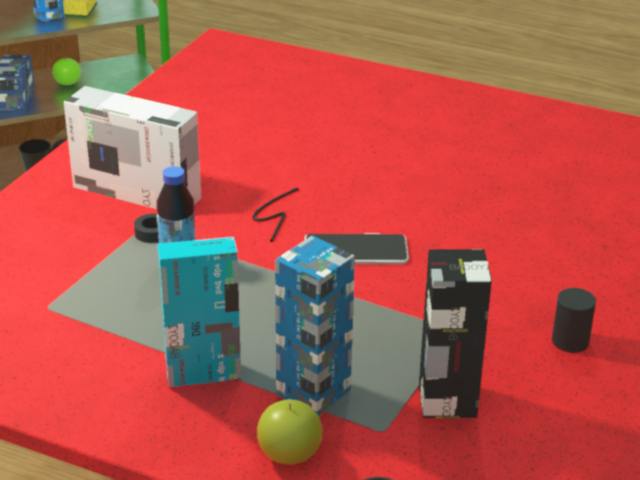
[INFO] distance between the box located at (200, 310) and the cylinder located at (573, 320): 0.49 metres
[INFO] the spot at pixel (167, 147) ↔ the spot at pixel (450, 332) distance: 0.61 metres
[INFO] estimated depth of the spot at pixel (45, 146): 3.12 metres
[INFO] range to the spot at pixel (264, 217): 1.96 metres
[INFO] the spot at pixel (431, 46) distance from the spot at pixel (264, 217): 2.44 metres
